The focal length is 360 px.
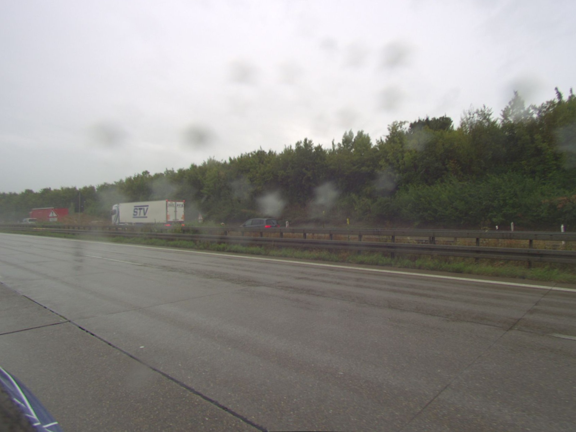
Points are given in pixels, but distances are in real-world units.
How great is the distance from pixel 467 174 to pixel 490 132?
4544 millimetres

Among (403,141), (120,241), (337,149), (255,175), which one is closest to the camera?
(120,241)

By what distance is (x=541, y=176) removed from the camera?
31.8m

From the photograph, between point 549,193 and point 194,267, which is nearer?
point 194,267

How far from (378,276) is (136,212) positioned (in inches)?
1825

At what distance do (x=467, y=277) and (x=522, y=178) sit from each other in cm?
2834

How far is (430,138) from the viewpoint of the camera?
36.9 metres

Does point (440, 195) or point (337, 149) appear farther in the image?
point (337, 149)

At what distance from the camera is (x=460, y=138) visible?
35357mm

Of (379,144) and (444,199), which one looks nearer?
(444,199)

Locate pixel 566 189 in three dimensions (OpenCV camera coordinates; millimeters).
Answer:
(22614, -2050, 28138)

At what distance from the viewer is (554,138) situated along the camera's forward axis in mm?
31801

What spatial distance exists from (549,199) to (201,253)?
27301mm

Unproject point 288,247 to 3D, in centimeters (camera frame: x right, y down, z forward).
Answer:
(4, 136, 1605)

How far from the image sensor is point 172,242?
71.7ft

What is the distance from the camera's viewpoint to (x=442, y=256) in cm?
1114

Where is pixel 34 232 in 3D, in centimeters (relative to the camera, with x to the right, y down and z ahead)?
(-2780, 180, 4093)

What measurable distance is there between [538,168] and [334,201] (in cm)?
2264

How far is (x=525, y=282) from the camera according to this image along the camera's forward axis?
852 cm

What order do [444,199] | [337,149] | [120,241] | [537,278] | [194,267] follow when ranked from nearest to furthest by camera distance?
[537,278] → [194,267] → [120,241] → [444,199] → [337,149]

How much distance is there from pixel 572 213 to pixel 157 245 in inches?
1191

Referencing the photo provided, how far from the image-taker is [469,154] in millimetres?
36335

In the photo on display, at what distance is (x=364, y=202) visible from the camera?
138 ft
